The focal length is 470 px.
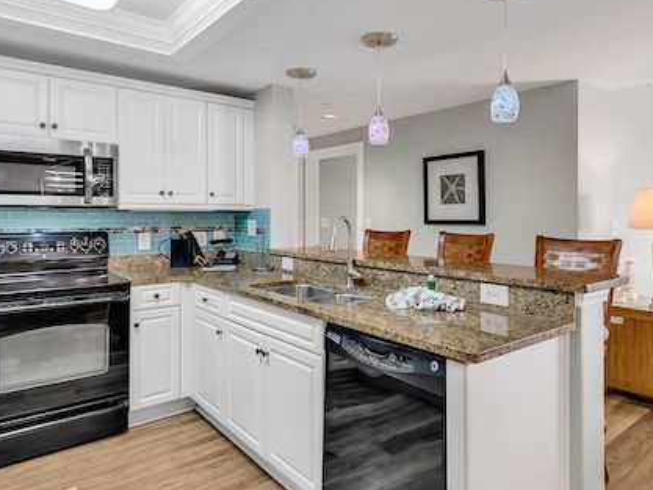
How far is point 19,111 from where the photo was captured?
9.03ft

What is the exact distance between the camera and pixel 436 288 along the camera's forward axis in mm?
2226

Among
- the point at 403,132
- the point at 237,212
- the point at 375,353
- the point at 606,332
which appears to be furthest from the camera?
the point at 403,132

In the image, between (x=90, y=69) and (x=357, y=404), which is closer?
(x=357, y=404)

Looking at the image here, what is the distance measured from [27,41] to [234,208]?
168 cm

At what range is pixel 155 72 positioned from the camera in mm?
3252

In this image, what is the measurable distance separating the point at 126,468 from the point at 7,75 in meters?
2.28

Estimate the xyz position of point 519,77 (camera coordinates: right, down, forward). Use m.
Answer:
(1.40, -1.22, 3.34)

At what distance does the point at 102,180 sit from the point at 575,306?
2755mm

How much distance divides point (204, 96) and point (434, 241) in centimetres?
258

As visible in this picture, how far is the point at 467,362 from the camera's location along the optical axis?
1393 mm

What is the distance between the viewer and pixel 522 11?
7.31ft

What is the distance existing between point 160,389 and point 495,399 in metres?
2.21

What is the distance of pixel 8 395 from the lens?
2.51 metres

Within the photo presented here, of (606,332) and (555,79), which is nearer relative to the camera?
(606,332)

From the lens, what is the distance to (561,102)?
353 cm

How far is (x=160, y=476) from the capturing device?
244 centimetres

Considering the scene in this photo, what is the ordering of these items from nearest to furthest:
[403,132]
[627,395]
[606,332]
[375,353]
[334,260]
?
1. [375,353]
2. [606,332]
3. [334,260]
4. [627,395]
5. [403,132]

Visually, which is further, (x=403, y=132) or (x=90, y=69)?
(x=403, y=132)

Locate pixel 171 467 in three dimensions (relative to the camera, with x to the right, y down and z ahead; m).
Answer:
(-0.80, 1.14, 2.53)

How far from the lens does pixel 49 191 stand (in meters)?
2.88

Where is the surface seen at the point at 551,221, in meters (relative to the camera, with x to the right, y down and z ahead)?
(1.76, -0.19, 3.67)

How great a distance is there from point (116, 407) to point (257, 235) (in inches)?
60.3
